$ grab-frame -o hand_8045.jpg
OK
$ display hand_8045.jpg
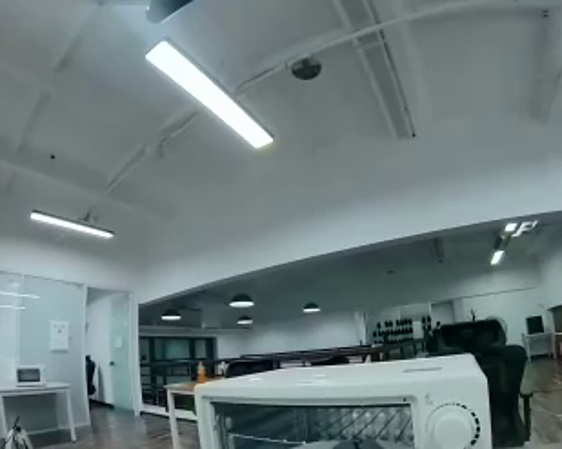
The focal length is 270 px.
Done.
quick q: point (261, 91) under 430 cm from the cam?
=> Yes
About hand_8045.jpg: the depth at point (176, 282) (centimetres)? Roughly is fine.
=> 453 cm
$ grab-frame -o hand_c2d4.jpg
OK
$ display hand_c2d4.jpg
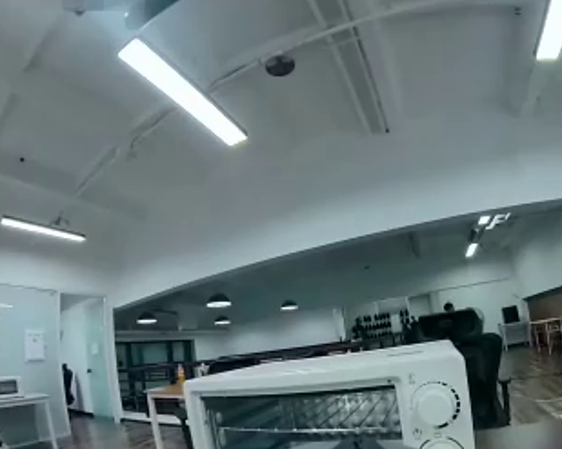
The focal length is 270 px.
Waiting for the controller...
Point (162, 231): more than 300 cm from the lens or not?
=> Yes
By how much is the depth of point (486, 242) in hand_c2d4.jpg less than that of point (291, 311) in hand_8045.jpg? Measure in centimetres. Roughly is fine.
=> 106 cm
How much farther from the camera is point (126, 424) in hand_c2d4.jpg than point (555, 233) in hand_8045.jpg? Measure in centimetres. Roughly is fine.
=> 50 cm
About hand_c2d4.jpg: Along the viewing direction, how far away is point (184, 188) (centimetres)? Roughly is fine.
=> 439 cm
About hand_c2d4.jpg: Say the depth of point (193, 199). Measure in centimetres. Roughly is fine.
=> 433 cm
